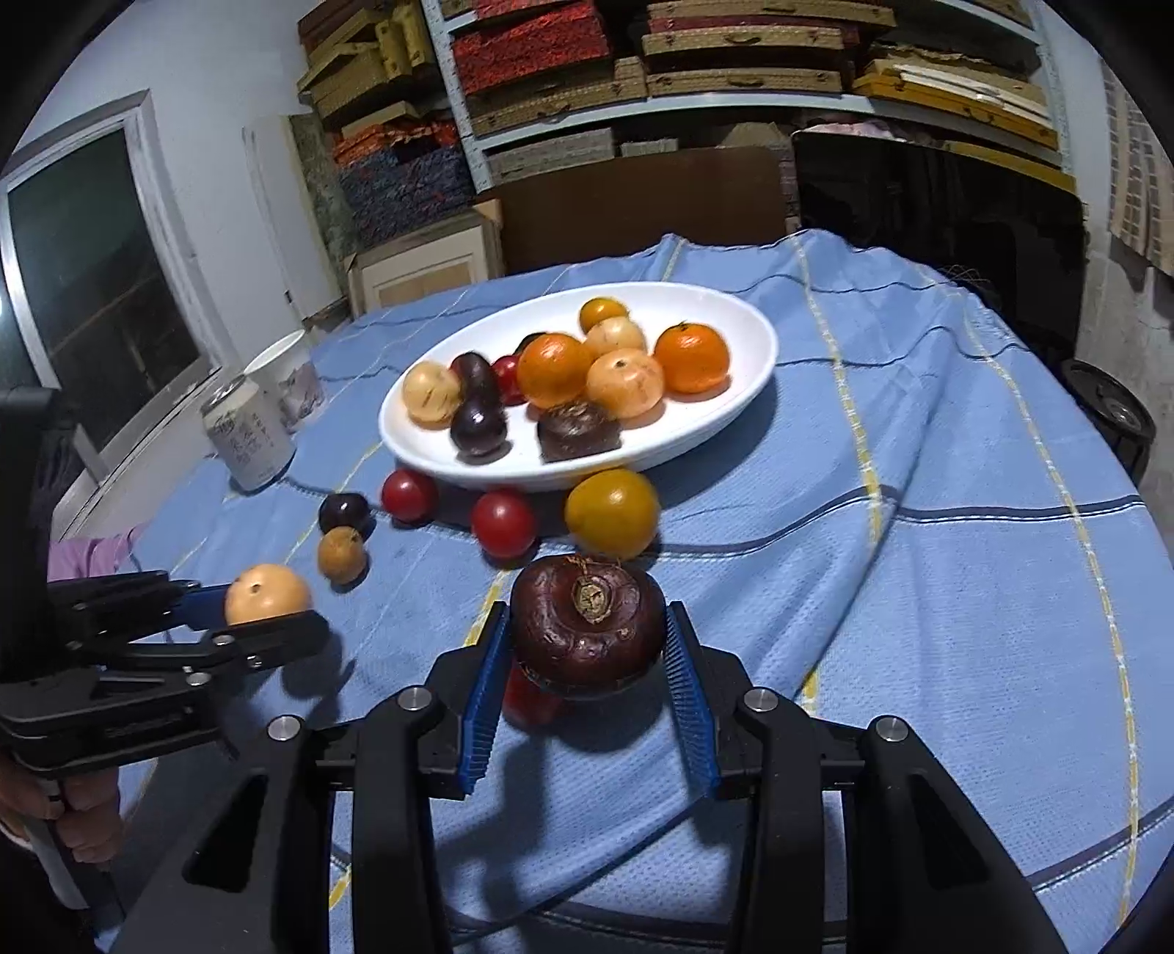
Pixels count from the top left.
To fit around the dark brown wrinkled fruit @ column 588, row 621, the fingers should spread 1.5 inches.
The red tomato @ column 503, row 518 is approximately 1.1 inches in width.
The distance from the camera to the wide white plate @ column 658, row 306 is 13.3 inches.
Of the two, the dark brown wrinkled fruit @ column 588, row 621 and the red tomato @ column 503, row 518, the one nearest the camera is the dark brown wrinkled fruit.
